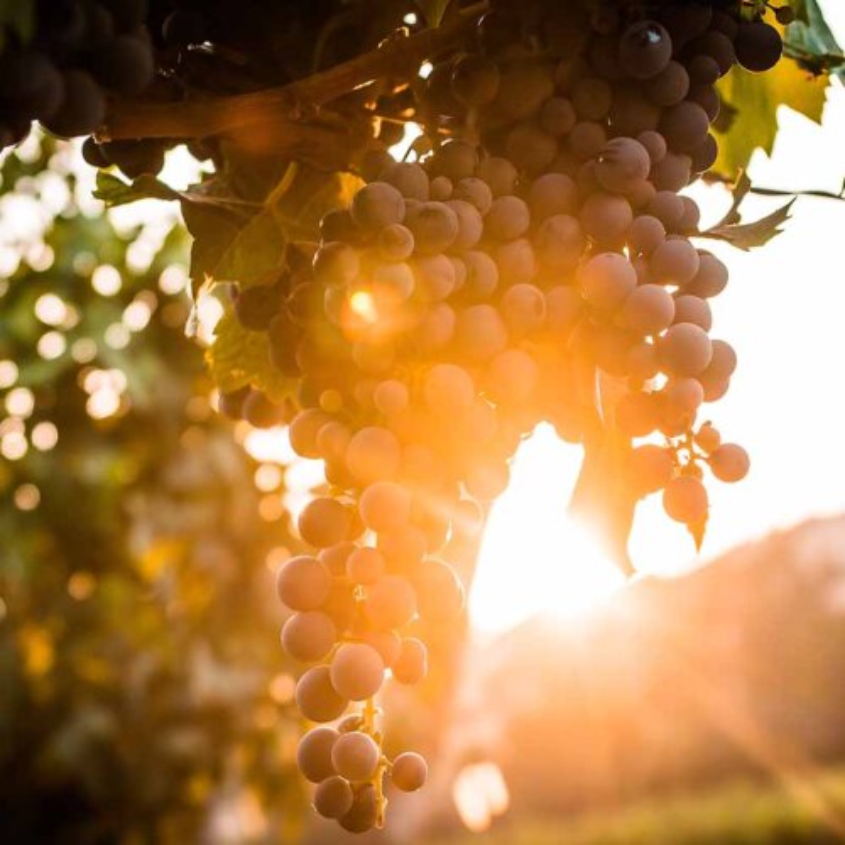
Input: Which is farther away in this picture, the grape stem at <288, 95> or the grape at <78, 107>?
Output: The grape stem.
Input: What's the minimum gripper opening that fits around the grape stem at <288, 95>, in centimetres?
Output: 1.1 cm.
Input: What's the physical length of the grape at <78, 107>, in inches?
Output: 0.6 in.
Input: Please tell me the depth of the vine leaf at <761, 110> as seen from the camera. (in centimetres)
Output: 47.5 cm.
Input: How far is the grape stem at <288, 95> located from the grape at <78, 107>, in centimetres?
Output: 6.9 cm.
